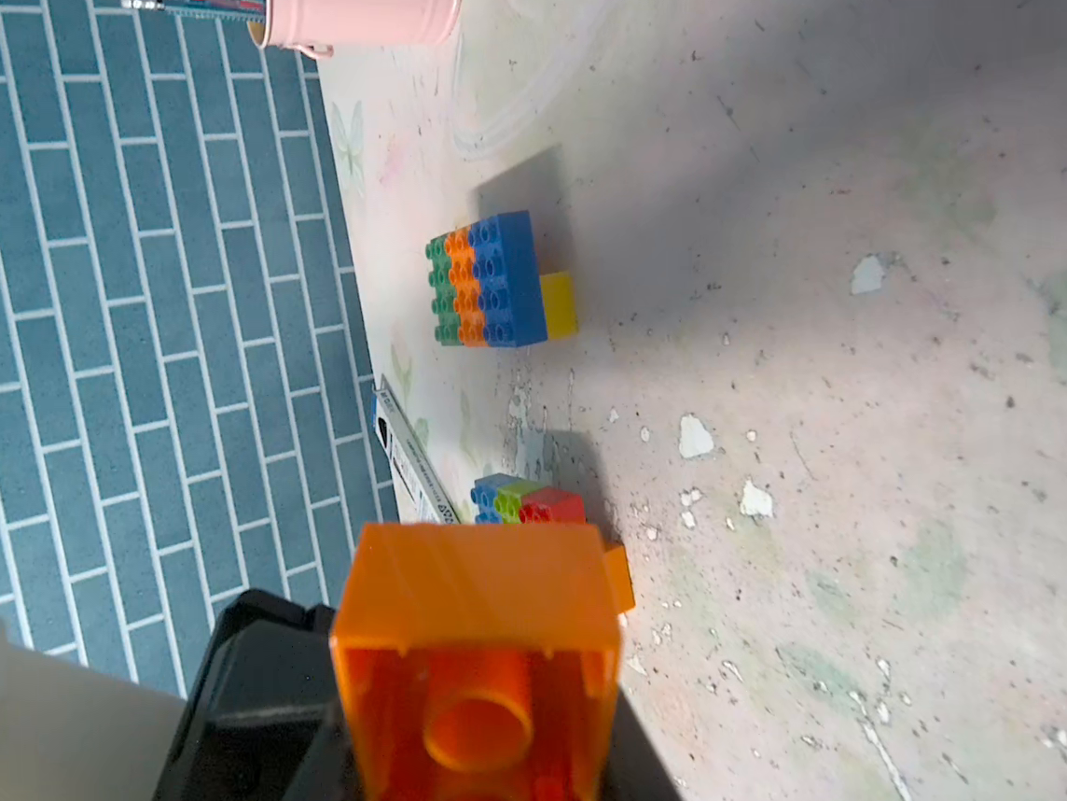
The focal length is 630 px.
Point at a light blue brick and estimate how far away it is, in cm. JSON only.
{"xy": [6, 416], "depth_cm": 70.0}
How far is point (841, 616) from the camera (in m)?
0.223
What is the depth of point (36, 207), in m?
0.706
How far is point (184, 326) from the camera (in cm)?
77.1
